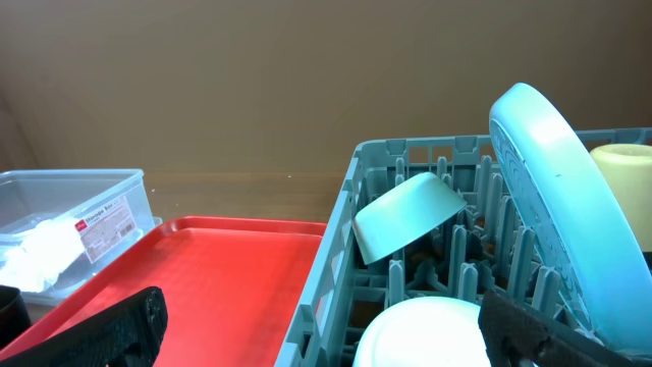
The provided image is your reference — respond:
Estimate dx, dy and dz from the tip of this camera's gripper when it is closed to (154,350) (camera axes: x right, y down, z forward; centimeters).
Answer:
(-4.6, 1.1, -0.5)

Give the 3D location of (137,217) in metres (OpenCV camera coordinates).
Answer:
(-0.269, 0.051, 0.476)

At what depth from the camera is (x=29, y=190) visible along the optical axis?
0.57m

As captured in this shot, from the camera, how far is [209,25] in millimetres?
600

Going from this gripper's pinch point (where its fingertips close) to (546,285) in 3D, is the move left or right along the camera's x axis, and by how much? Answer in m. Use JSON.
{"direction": "right", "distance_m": 0.160}

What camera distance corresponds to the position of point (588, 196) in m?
0.15

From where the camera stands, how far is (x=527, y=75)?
0.51 m

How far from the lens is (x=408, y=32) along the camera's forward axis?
52.7 centimetres

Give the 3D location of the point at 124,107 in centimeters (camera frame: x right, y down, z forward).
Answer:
(-43.6, -16.6, 72.3)

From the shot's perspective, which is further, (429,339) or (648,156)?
(648,156)

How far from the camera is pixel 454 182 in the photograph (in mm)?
482

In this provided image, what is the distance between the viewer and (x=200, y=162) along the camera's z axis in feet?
2.41

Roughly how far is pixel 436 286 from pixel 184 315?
0.874 feet

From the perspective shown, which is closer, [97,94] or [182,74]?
[182,74]

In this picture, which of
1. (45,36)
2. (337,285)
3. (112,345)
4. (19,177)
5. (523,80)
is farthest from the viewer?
(45,36)

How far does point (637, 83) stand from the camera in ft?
1.57

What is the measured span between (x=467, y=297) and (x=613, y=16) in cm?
46.2

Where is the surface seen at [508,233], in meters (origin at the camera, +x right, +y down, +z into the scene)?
(0.202, 0.056, 0.356)

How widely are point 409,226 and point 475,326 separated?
0.10 meters

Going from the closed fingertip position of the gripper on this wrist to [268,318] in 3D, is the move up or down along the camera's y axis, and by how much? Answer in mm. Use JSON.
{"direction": "down", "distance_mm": 103}

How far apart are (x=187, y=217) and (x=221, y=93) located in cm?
26.8

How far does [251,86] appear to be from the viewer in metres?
0.63

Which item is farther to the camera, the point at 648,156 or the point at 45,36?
the point at 45,36

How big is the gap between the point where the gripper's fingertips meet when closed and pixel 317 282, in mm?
142

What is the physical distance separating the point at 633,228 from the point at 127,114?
2.814 ft

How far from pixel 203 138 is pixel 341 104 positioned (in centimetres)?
31.3

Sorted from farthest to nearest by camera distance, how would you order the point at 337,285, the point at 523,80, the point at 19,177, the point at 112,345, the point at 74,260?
the point at 19,177, the point at 523,80, the point at 74,260, the point at 337,285, the point at 112,345
